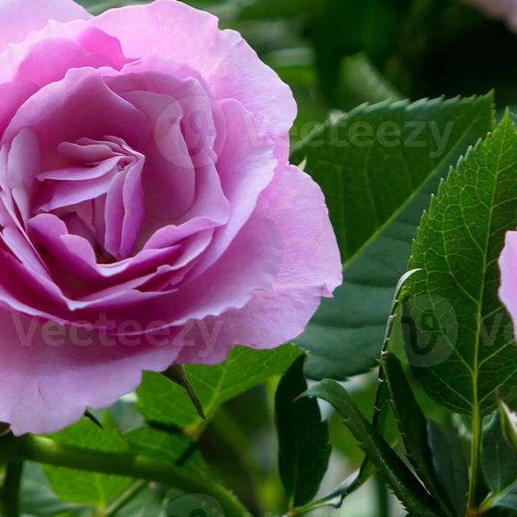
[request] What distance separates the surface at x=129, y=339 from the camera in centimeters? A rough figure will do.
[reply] 27
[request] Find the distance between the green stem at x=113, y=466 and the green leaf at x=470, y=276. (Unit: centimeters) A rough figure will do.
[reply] 6
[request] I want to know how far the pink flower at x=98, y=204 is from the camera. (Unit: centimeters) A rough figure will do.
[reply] 27
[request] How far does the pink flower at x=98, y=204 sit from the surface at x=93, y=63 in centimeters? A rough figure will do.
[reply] 2
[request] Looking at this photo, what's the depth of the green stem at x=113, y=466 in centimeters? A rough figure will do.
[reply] 29
